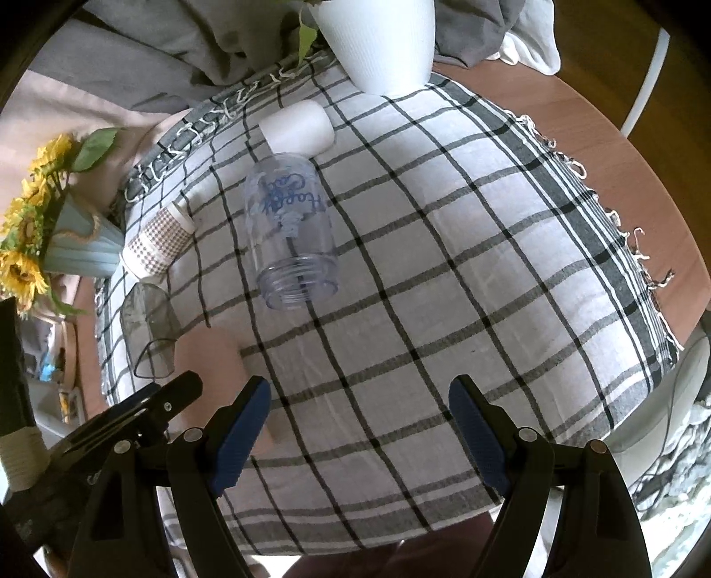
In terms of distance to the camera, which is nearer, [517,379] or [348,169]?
[517,379]

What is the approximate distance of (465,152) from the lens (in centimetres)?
22.4

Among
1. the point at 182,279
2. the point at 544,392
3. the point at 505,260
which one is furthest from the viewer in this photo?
the point at 182,279

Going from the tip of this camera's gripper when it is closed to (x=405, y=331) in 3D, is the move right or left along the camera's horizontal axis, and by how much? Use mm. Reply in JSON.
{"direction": "right", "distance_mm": 34}

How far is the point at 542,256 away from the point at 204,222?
363 millimetres

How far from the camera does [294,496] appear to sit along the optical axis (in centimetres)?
19.3

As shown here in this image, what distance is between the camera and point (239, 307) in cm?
24.6

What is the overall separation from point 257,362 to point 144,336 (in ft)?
0.411

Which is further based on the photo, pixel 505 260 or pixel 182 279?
pixel 182 279

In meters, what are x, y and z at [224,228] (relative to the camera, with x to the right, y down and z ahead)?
(-0.154, -0.088, 0.277)

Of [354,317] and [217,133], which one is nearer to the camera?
[354,317]

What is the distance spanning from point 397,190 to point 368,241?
57mm

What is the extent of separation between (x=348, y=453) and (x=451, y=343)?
11.6 cm

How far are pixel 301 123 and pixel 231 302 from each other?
18.8 cm

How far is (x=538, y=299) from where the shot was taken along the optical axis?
0.596 feet

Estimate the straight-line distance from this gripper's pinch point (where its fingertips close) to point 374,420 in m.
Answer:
0.083

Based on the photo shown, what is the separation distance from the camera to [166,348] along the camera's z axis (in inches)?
10.40

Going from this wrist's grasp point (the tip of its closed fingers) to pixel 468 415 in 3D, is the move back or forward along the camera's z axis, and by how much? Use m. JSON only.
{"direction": "back", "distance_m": 0.046}

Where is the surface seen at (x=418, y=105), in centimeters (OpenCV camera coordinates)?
(6.9, -23.3, 25.2)

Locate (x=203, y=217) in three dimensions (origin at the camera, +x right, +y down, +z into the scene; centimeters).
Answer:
(-19.7, -11.2, 29.3)

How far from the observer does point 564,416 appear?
15.5 centimetres

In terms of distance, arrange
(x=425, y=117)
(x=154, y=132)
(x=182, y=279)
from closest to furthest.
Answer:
(x=425, y=117), (x=182, y=279), (x=154, y=132)

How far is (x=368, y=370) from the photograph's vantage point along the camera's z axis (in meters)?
0.204

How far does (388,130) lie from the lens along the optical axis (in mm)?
253

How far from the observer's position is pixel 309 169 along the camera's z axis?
203mm

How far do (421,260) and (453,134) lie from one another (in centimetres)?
15.0

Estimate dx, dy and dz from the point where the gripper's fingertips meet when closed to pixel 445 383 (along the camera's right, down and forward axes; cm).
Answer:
(6.2, 2.0, 5.8)
